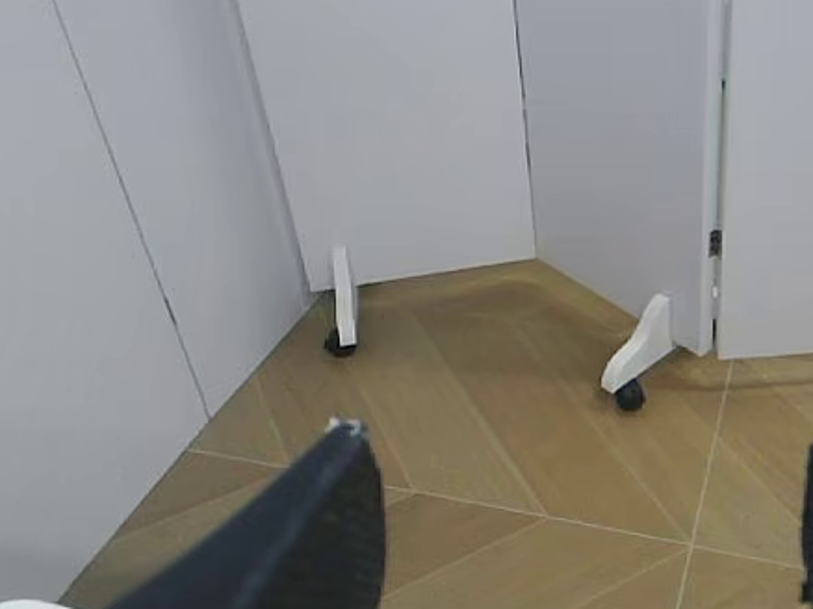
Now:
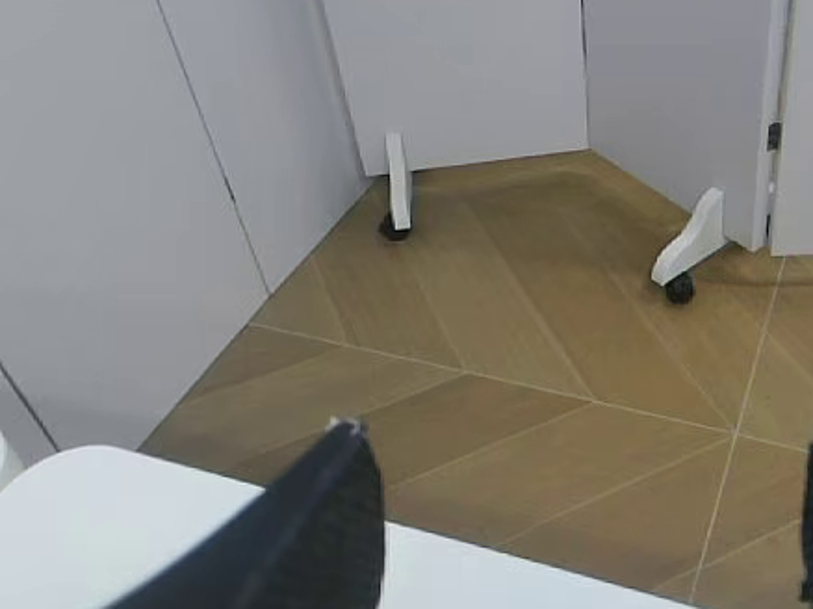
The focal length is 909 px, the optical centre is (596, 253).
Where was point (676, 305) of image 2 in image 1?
[627, 413]
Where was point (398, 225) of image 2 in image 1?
[344, 341]
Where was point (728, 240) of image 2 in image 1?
[676, 345]
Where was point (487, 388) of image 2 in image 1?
[436, 508]
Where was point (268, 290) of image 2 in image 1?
[208, 414]
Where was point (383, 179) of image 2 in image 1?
[328, 294]
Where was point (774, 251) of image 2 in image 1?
[722, 355]
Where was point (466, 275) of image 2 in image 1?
[414, 390]
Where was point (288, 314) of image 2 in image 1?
[229, 438]
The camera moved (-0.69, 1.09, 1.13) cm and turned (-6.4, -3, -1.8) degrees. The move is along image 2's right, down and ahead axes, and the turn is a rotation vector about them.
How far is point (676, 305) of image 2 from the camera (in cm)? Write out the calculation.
Match in image 1: (627, 413)
Lens distortion: small
Corrected for the turn = (627, 413) rotated by (6.4, 3, 1.8) degrees = (671, 312)
Disparity in y = 312 - 305 = 7 px, too small to triangulate
Estimated depth: about 138.2 cm
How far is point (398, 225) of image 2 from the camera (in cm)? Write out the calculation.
Match in image 1: (344, 341)
Lens distortion: small
Corrected for the turn = (344, 341) rotated by (6.4, 3, 1.8) degrees = (395, 232)
Disparity in y = 232 - 225 = 7 px, too small to triangulate
Estimated depth: about 155.2 cm
